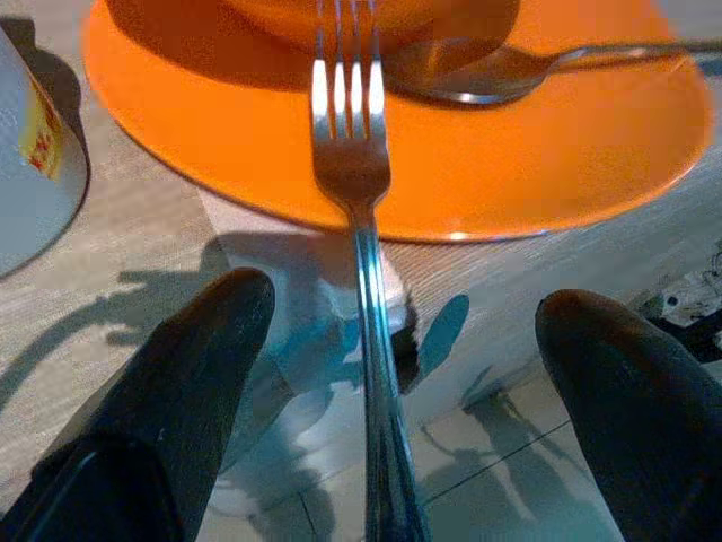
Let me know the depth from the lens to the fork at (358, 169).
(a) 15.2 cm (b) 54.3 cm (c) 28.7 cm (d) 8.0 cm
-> (a) 15.2 cm
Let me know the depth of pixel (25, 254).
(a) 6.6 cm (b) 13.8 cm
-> (b) 13.8 cm
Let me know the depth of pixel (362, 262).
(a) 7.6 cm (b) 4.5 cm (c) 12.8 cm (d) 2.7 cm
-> (c) 12.8 cm
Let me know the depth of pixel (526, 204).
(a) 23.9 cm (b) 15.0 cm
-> (b) 15.0 cm
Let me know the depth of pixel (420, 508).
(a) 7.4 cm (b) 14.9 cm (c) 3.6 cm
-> (a) 7.4 cm
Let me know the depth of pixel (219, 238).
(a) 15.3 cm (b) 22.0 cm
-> (a) 15.3 cm
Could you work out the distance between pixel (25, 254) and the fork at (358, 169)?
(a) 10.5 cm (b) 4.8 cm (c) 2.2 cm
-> (a) 10.5 cm
